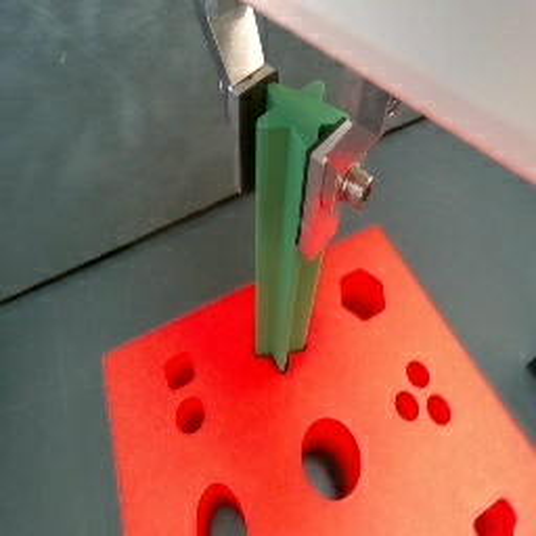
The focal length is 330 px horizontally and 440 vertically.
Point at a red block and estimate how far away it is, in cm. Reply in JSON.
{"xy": [231, 419], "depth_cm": 20.6}
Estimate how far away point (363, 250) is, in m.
0.269
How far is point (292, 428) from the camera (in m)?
0.203
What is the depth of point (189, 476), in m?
0.191
